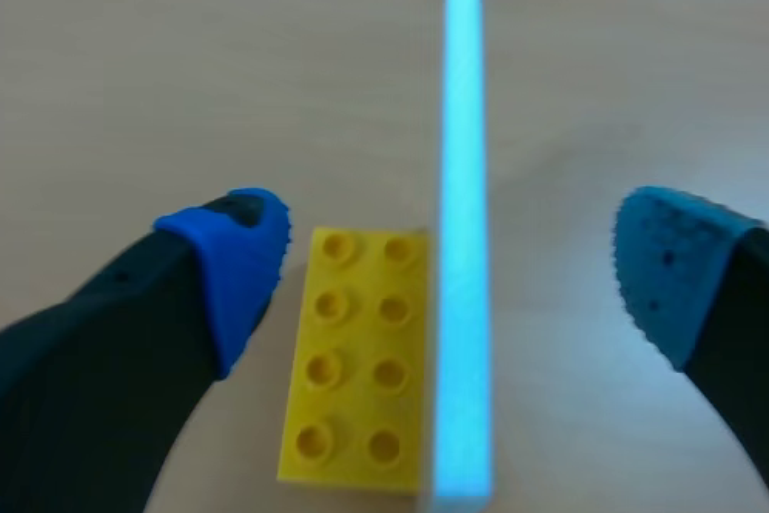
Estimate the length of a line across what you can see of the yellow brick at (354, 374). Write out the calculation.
Real size ≈ 5.6 cm
Edge pixels: (347, 486), (363, 232)
Size in pixels = √((363 − 347)² + (486 − 232)²) = 255 px
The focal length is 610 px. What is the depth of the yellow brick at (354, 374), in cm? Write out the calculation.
Distance = focal length × real size / size in pixels = 610 × 5.6 / 255 = 13.4 cm
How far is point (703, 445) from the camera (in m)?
0.157
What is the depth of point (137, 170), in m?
0.193
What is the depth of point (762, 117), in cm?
21.0
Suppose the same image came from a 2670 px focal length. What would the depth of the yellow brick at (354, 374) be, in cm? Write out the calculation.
Distance = focal length × real size / size in pixels = 2670 × 5.6 / 255 = 58.6 cm
